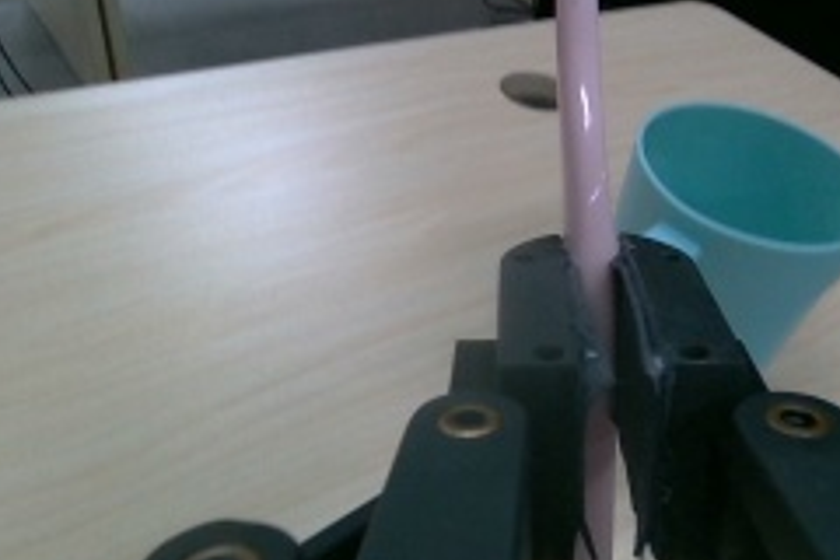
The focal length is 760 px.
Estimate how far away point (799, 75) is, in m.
0.572
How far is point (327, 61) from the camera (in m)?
0.463
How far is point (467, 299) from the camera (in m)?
0.330
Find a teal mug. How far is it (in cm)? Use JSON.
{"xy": [743, 190], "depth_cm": 30.9}
